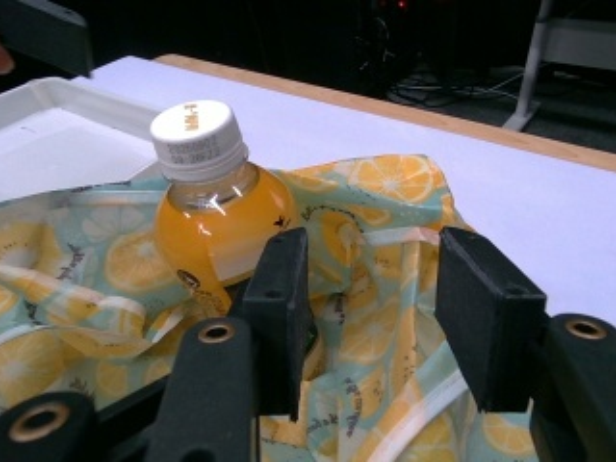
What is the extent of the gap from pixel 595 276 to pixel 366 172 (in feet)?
0.62

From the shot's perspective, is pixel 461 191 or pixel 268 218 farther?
pixel 461 191

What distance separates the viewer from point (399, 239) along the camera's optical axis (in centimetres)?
18.8

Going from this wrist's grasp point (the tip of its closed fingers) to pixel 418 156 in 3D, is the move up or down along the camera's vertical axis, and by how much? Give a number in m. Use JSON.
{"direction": "up", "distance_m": 0.048}

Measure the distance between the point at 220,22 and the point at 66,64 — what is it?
1.49m

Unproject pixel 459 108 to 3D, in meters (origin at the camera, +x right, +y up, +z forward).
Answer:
(0.640, 0.518, 1.725)

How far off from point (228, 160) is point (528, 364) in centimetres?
11.4

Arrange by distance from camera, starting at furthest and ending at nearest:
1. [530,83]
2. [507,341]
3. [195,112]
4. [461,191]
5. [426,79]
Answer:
[426,79]
[530,83]
[461,191]
[195,112]
[507,341]

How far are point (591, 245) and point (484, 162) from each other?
124mm

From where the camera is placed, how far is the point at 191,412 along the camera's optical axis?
5.2 centimetres

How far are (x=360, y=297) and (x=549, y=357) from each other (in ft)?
0.48

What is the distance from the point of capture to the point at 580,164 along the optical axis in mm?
360

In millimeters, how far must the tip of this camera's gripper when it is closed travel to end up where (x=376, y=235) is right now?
85

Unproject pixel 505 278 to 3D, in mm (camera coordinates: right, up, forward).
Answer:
(36, -9, 74)

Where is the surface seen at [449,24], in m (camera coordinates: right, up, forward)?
(0.535, 0.783, 1.540)

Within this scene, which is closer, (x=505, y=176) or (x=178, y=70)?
(x=505, y=176)

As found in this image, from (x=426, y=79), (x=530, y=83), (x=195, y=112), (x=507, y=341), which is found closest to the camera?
(x=507, y=341)

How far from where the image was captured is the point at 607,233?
298 mm

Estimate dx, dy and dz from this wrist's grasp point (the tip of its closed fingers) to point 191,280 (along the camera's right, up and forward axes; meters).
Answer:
(-0.062, -0.010, 0.054)

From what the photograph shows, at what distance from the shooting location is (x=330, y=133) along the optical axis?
0.45m

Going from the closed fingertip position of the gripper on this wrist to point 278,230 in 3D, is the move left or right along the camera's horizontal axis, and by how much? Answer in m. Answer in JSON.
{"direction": "left", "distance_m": 0.028}

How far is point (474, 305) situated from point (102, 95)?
0.54 meters

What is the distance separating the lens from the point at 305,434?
0.617ft

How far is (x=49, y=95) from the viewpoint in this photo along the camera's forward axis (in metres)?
0.58

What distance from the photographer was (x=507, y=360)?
0.236 ft

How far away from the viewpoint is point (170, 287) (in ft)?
0.76

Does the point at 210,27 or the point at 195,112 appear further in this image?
the point at 210,27
